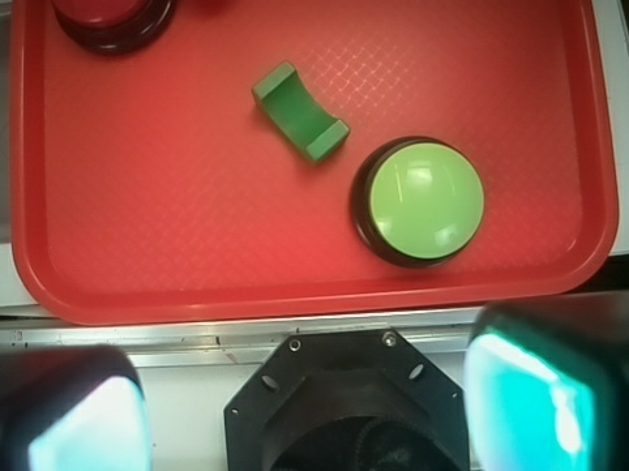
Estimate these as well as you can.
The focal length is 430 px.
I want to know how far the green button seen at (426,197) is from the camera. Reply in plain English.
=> The camera sees the green button seen at (426,197) at a depth of 0.27 metres.
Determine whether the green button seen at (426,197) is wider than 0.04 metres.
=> Yes.
